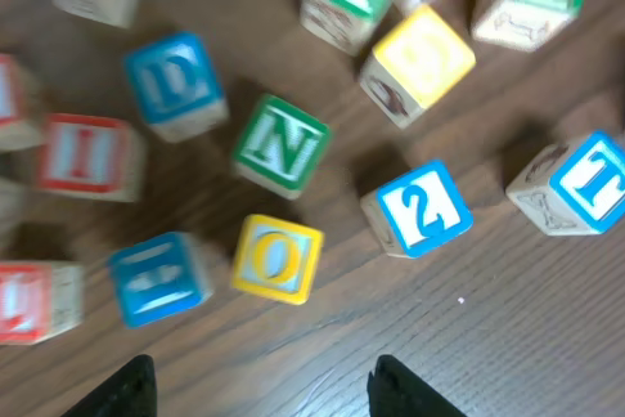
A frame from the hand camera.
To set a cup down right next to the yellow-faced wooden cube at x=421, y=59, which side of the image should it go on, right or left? Right.
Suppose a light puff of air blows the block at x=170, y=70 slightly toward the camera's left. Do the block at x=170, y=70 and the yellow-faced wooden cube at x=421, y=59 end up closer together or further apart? Further apart.
